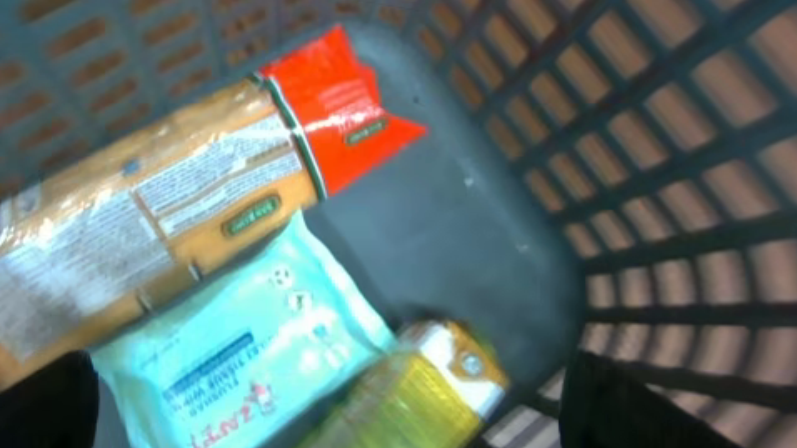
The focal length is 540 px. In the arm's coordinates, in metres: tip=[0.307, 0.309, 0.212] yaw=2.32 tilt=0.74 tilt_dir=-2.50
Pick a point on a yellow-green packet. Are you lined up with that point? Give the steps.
Yellow-green packet: pixel (416, 407)
Spot straight below the gripper: (279, 361)
Offset right in the image ≈ 0.058 m
Offset up in the image ≈ -0.017 m
Image right, in the arm's axes = (cos(yaw), sin(yaw)) = (cos(2.32), sin(2.32)) = (-0.681, 0.732)
Image up, in the arm's axes = (-sin(yaw), cos(yaw)) = (-0.732, -0.681)
Move = offset right * image right + offset up * image up = 0.058 * (-0.681, 0.732) + (-0.017) * (-0.732, -0.681) = (-0.027, 0.054) m
Goal = tip + move = (0.307, 0.309) + (-0.027, 0.054) = (0.280, 0.363) m
Length of the move = sqrt((-0.027)^2 + 0.054^2) = 0.060 m
Lined up (within 0.02 m)? 0.060 >= 0.02, so no
